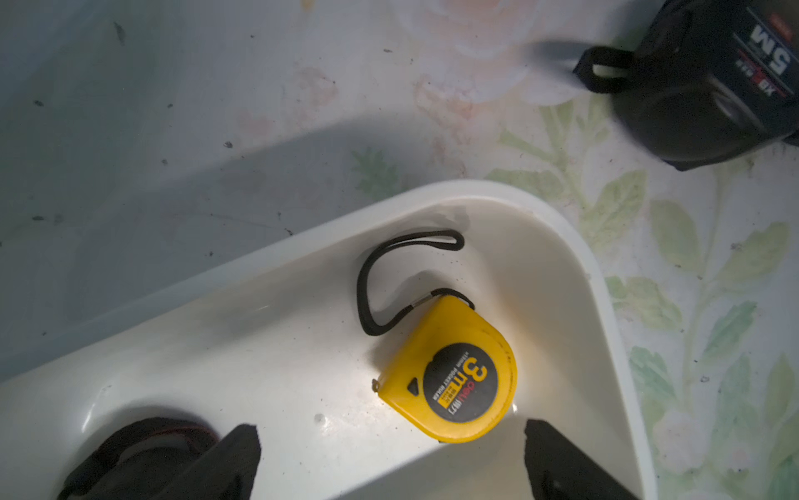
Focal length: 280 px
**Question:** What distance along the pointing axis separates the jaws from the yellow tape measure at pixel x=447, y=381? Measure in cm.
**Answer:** Around 3.0 centimetres.

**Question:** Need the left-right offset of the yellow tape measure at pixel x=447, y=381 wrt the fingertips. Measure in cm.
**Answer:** Right 2.6 centimetres.

